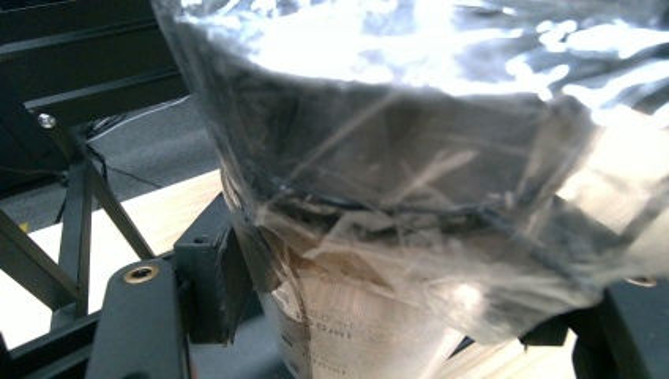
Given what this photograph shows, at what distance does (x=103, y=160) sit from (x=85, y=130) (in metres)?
0.33

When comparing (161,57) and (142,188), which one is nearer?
(161,57)

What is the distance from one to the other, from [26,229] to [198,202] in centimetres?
129.5

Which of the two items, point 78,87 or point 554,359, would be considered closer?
point 78,87

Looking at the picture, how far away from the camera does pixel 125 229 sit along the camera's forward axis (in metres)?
0.27

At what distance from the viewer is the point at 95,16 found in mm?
177

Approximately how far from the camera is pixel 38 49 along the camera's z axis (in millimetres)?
174

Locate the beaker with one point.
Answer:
(371, 237)

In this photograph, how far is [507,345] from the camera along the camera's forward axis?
0.27 m

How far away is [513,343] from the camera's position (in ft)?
0.90

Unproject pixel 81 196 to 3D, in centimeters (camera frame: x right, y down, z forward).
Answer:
(-14.5, 0.4, 19.5)

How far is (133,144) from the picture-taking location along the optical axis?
1587mm

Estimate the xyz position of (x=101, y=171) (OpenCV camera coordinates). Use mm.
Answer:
(-992, -79, 1448)

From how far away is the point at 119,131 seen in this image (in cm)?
166.8

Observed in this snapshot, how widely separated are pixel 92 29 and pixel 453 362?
323 millimetres

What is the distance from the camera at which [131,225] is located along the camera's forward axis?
267 millimetres

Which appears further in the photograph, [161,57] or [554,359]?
[554,359]

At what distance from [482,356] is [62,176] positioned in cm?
167.6
